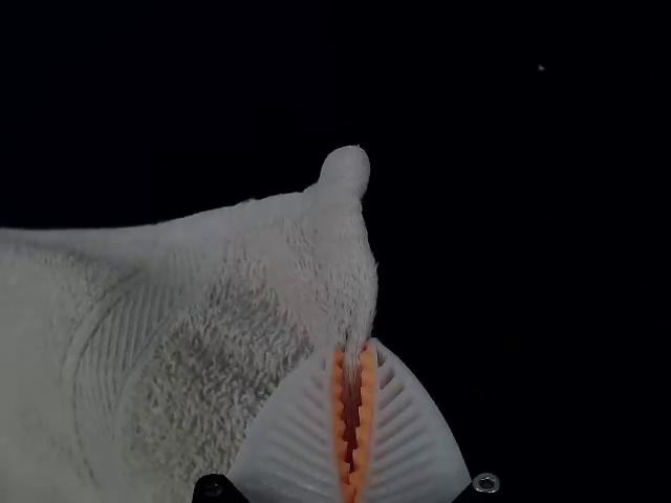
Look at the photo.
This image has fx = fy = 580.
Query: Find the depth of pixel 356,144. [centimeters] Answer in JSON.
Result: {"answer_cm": 21.8}
